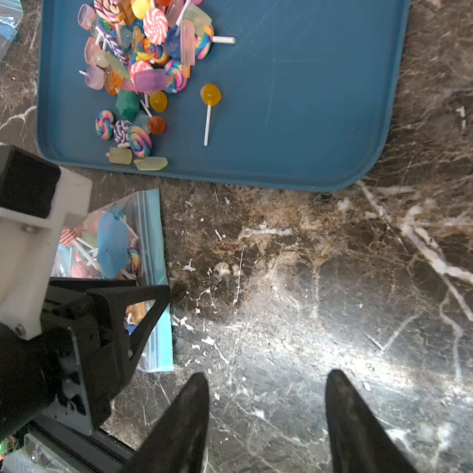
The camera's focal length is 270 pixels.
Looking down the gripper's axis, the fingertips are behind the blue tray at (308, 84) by 5.6 in.
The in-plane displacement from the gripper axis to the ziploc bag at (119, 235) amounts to 5.9 in to the left and 1.2 in down.
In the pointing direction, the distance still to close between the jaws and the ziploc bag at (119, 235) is 6.8 in.
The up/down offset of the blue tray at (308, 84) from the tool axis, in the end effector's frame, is 3.6 in up.
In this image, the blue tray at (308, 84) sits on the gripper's right.
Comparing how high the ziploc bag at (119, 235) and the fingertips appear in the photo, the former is higher.
